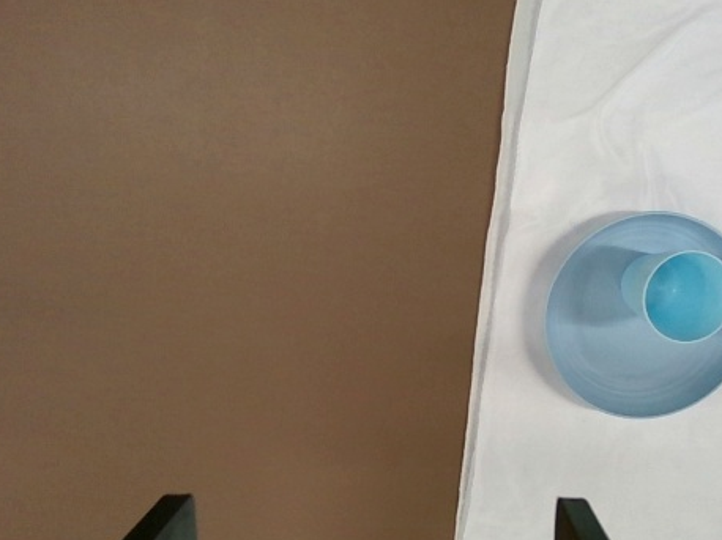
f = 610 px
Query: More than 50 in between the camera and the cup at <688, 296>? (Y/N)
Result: N
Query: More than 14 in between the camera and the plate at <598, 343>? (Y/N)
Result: Y
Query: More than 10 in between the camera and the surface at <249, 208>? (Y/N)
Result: Y
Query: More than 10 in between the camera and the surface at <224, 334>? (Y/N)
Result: Y
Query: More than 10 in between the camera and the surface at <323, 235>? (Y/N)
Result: Y
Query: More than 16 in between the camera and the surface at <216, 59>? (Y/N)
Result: Y
